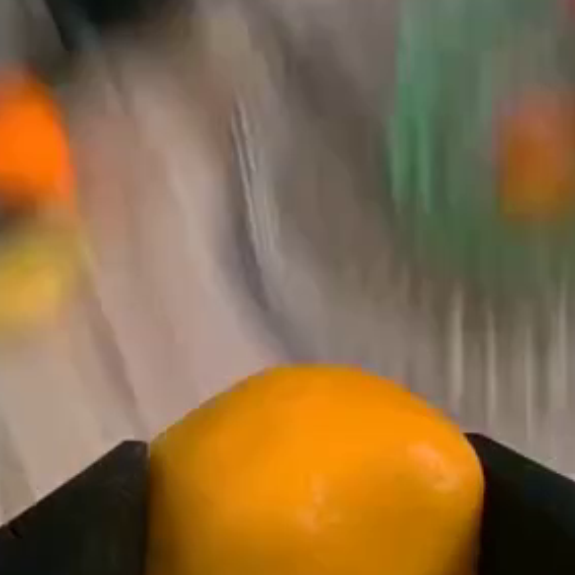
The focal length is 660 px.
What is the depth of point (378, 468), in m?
0.087
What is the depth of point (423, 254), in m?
0.368
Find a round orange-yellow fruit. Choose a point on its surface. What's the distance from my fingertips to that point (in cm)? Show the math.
Where the fingertips would meet: at (308, 462), depth ≈ 10.9 cm
Round orange-yellow fruit: at (307, 533), depth ≈ 8.4 cm
Ahead = object depth − fingertip depth = 8.4 − 10.9 = -2.5 cm
Right of the fingertips ≈ -0.3 cm
Down from the fingertips ≈ 0.5 cm
Total distance = √(ahead² + right² + down²) = √((-2.5)² + (-0.3)² + 0.5²) = 2.6 cm
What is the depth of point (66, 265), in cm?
47.9
